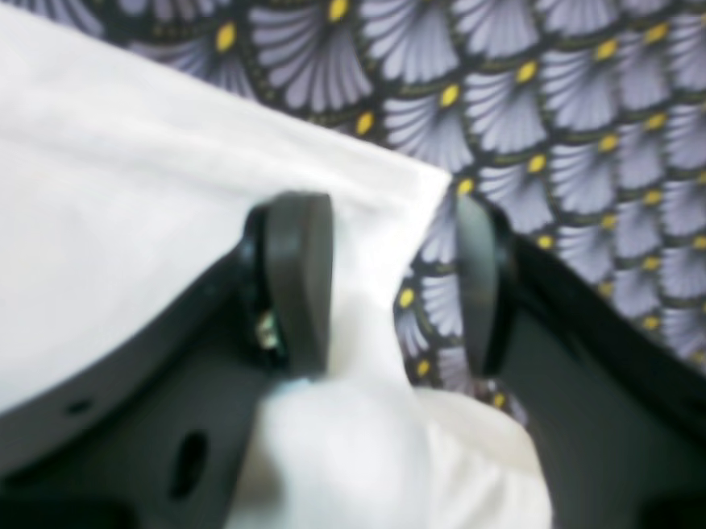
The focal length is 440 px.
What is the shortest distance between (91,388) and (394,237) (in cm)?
7.8

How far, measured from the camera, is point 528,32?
0.12 meters

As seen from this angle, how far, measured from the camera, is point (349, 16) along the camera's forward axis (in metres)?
0.11

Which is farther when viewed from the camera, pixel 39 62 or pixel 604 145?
pixel 604 145

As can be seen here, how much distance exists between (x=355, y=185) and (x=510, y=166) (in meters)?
0.05

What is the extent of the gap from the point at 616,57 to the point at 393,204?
0.297ft

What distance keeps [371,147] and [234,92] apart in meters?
0.04

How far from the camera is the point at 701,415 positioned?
0.05m

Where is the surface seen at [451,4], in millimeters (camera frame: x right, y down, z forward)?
(27, -72, 118)

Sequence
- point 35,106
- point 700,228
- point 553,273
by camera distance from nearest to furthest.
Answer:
1. point 553,273
2. point 35,106
3. point 700,228

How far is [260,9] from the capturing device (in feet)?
0.35

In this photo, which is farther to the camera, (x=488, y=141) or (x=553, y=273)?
(x=488, y=141)

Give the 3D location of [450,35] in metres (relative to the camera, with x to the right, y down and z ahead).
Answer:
(0.028, -0.064, 0.120)

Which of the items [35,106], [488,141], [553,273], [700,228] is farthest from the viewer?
[700,228]

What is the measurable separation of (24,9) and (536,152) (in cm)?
13.5

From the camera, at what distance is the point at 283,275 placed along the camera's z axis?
85mm

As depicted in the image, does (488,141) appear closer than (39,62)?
No

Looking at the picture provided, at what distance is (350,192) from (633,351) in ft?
0.26

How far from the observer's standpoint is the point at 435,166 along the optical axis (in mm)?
130

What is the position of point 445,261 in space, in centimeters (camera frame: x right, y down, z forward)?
(3.0, -0.1, 13.9)

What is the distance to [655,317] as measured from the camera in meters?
0.18

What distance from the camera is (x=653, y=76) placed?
0.459 feet

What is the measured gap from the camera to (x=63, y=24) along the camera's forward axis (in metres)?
0.10
